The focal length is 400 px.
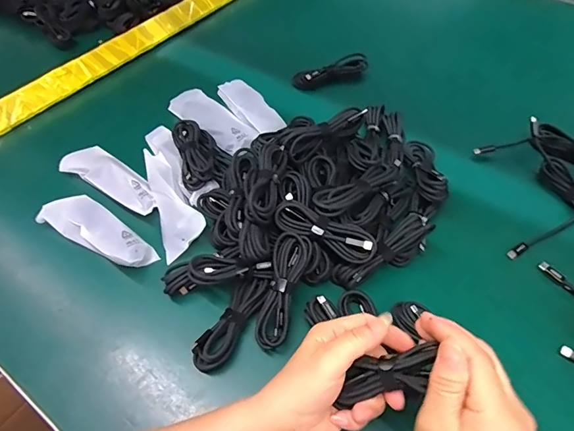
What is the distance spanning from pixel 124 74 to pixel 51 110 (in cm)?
13.5

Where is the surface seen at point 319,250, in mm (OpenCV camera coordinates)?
(34, 37, 424)

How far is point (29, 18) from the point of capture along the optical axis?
767 mm

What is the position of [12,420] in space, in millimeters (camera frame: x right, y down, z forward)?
(-534, 397, 782)

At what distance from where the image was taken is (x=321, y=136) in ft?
1.589

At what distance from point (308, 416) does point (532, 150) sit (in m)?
0.443

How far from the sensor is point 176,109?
58.8 centimetres

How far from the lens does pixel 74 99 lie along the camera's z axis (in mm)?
653

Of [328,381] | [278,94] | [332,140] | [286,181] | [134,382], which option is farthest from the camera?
[278,94]

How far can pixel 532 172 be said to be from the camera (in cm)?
51.7

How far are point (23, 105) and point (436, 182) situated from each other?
1.966 ft

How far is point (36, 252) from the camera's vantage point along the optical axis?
474 mm

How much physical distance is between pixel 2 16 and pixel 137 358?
2.615 feet

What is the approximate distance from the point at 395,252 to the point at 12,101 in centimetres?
58.8

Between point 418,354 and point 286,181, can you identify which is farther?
point 286,181

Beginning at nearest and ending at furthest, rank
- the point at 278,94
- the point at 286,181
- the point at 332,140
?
the point at 286,181 < the point at 332,140 < the point at 278,94

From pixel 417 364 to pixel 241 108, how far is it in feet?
1.366

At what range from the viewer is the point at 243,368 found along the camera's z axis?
0.390m

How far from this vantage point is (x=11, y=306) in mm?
439

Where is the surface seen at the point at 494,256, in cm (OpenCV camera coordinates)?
(23.1, 4.6, 45.0)

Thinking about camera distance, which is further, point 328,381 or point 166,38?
point 166,38

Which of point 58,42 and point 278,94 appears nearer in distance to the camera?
point 58,42

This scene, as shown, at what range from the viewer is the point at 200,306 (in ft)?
1.396
